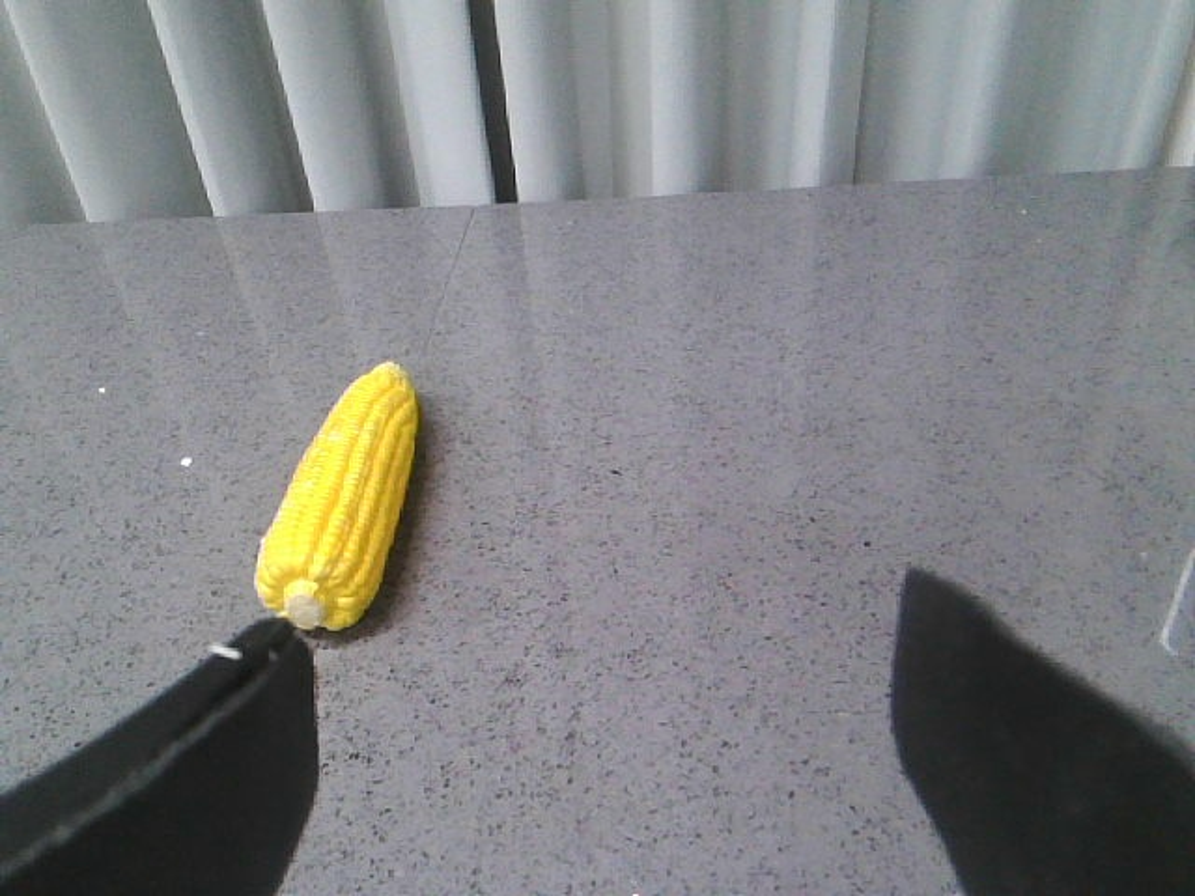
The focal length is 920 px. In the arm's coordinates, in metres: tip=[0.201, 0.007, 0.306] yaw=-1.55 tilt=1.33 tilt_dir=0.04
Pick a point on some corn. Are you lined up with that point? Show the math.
Corn: pixel (325, 546)
Where the gripper would land, going straight down: below the picture
Error right in the picture ≈ -0.124 m
Error up in the picture ≈ 0.198 m
Picture right, in the arm's axes = (cos(yaw), sin(yaw)) = (cos(-1.55), sin(-1.55)) = (0.021, -1.000)
Picture up, in the arm's axes = (-sin(yaw), cos(yaw)) = (1.000, 0.021)
Move = error right × picture right + error up × picture up = -0.124 × (0.021, -1.000) + 0.198 × (1.000, 0.021) = (0.195, 0.128) m
Target = tip + move = (0.201, 0.007) + (0.195, 0.128) = (0.396, 0.135) m
Distance to move = √(0.195² + 0.128²) = 0.233 m
Lined up (within 0.02 m)? 0.233 ≥ 0.02, so no
